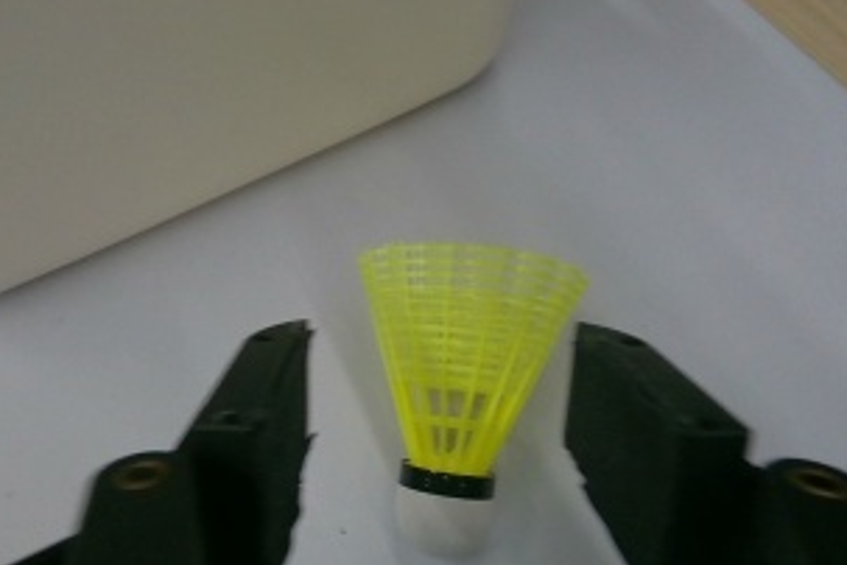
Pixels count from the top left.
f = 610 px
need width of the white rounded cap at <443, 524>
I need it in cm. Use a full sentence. Side to side, the width of the white rounded cap at <443, 524> is about 2.5 cm.
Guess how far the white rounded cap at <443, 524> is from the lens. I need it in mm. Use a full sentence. From where the picture was taken, the white rounded cap at <443, 524> is about 165 mm away.
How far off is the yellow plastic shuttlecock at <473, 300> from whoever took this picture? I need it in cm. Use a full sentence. The depth of the yellow plastic shuttlecock at <473, 300> is 15.9 cm.
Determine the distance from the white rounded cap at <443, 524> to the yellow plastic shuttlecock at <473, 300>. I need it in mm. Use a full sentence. The real-world distance between the white rounded cap at <443, 524> and the yellow plastic shuttlecock at <473, 300> is approximately 61 mm.
